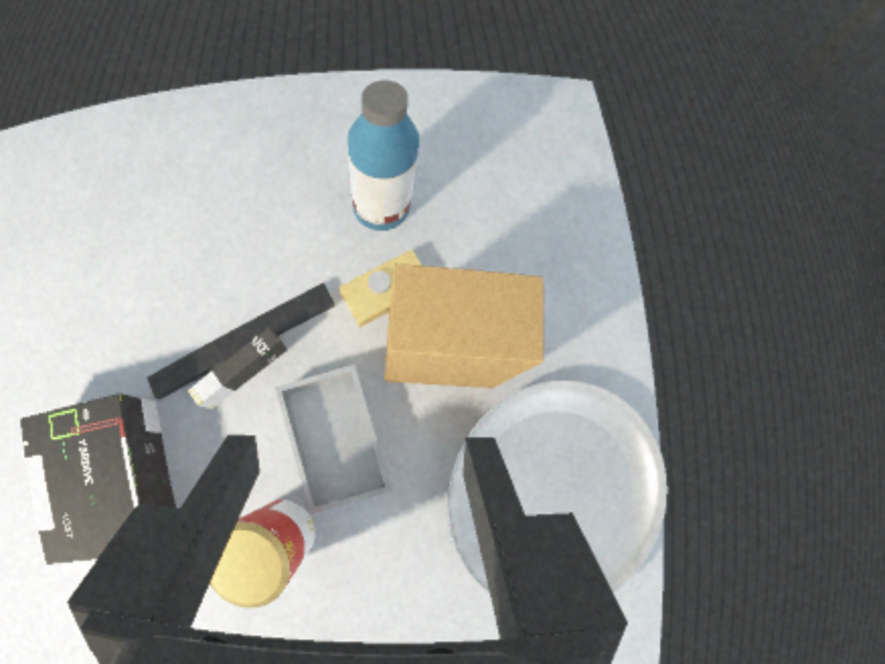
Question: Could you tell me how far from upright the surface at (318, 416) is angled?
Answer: Roughly 90 deg

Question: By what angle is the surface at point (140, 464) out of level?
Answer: Roughly 89 deg

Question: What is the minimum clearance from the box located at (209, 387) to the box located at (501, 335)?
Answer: Roughly 83 mm

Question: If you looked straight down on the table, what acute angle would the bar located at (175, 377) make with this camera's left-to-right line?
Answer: Roughly 29 deg

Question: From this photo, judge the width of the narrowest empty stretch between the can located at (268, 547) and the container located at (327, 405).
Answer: Roughly 7 mm

